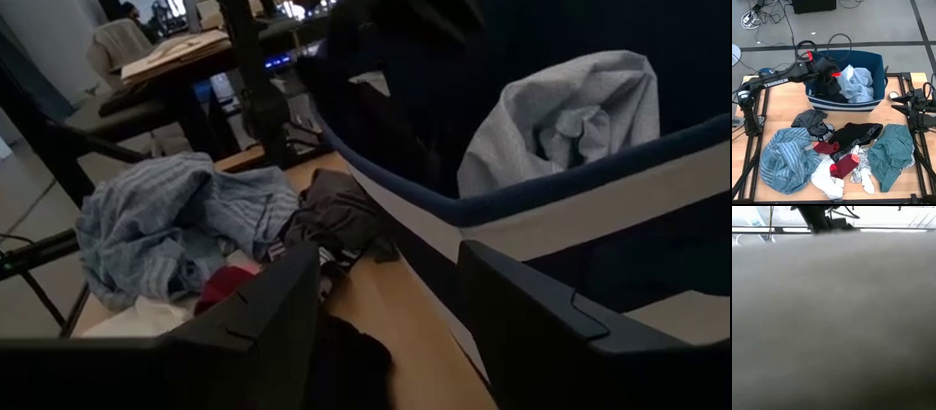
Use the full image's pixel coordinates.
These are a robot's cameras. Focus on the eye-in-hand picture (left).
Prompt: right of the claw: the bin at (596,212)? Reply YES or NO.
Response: YES

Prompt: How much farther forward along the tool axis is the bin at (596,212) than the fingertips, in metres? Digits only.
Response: 0.036

